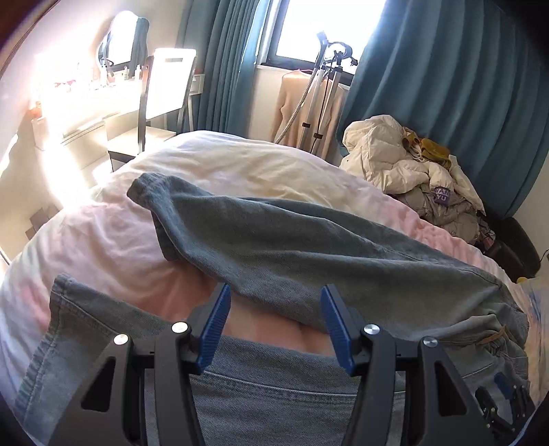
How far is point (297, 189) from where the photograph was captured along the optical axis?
1.108 ft

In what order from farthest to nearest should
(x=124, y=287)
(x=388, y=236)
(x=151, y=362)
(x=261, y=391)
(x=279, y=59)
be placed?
1. (x=279, y=59)
2. (x=388, y=236)
3. (x=124, y=287)
4. (x=261, y=391)
5. (x=151, y=362)

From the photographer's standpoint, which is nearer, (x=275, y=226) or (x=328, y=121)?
(x=275, y=226)

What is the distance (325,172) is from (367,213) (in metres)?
0.117

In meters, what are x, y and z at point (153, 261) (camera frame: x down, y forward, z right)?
(0.031, 0.210, -0.137)

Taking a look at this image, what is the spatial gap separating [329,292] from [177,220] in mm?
147

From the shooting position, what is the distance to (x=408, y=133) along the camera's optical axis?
2.947ft

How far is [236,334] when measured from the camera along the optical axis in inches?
7.12

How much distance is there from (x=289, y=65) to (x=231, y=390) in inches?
66.04

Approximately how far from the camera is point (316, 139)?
1.051 metres

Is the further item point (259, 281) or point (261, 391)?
point (259, 281)

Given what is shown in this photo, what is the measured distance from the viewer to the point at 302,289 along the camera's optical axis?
0.206m

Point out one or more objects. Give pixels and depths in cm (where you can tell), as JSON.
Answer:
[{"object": "garment steamer", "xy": [326, 85]}, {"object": "teal curtains", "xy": [446, 85]}, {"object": "bed", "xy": [219, 168], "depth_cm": 34.4}, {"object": "jeans", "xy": [308, 254], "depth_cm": 22.1}]

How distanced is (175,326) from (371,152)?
0.948 m

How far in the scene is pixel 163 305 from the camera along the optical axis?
18.7 cm

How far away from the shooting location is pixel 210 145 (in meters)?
0.383

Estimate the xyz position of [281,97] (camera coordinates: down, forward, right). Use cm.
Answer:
(-86.0, 112.0, 4.6)

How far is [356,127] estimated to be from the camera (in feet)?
2.867
